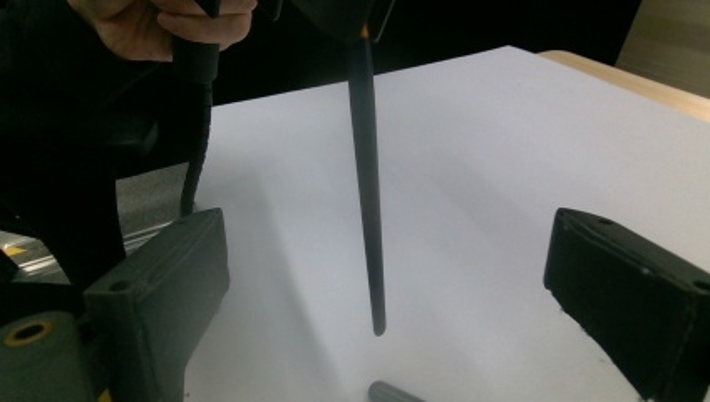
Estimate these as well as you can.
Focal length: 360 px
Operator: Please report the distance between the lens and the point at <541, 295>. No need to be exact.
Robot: ~0.22 metres
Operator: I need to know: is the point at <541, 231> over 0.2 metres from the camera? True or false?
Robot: True
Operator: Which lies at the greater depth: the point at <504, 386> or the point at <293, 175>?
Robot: The point at <293, 175>
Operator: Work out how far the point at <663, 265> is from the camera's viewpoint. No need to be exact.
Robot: ~0.06 metres
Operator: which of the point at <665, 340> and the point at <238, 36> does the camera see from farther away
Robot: The point at <238, 36>
